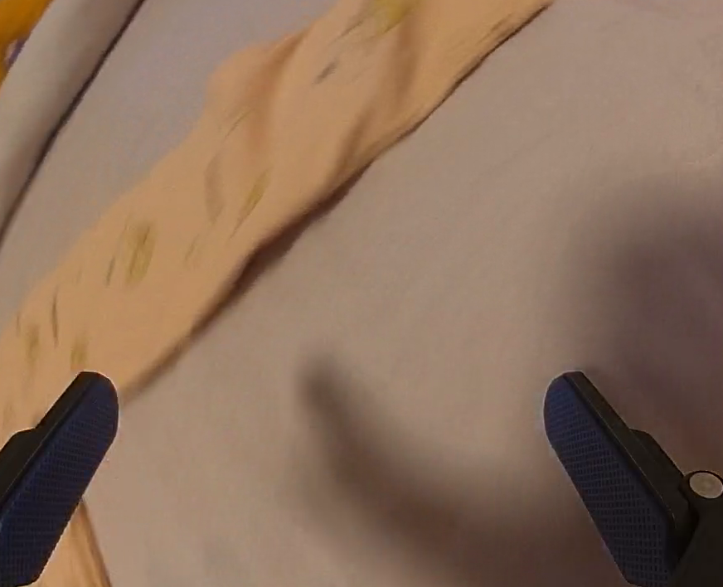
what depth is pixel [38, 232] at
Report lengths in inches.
approx. 11 in
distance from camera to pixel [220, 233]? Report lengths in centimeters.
approx. 15 cm
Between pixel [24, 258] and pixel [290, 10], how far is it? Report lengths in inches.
approx. 10 in
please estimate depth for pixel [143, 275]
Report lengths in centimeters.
approx. 18 cm
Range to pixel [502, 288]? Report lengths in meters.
approx. 0.10 m
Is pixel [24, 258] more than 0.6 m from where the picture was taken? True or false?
false
